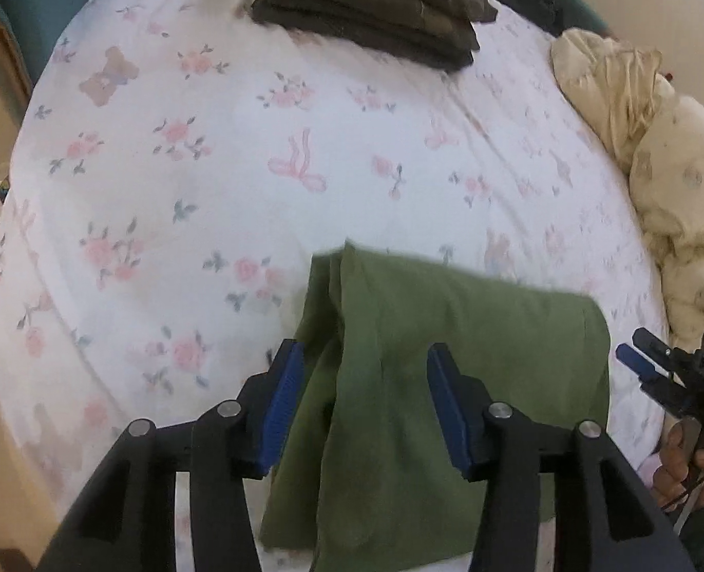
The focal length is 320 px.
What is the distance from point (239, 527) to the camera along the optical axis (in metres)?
0.045

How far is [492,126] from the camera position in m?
0.343

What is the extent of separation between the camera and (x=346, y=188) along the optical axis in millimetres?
249

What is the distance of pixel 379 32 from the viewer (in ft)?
0.915

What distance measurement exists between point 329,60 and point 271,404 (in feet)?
1.091

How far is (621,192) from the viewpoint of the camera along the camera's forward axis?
1.547ft

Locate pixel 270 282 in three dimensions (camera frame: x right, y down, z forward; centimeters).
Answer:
(-5.5, -0.2, 20.7)

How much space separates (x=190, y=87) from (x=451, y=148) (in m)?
0.270

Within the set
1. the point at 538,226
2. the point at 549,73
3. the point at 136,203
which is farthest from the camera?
the point at 549,73

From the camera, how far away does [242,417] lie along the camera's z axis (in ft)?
0.246

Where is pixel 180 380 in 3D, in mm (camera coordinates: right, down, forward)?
(-106, 59, 169)

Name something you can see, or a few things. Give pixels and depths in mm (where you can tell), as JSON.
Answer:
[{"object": "floral bedsheet", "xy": [238, 155], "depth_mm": 220}, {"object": "folded green pants", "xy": [405, 393]}]

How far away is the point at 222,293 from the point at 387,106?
0.804 feet

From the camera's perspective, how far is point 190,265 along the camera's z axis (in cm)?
18.9

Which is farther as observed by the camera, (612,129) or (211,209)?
(612,129)

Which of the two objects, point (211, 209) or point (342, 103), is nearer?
point (211, 209)

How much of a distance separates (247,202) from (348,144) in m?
0.107

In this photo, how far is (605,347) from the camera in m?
0.226
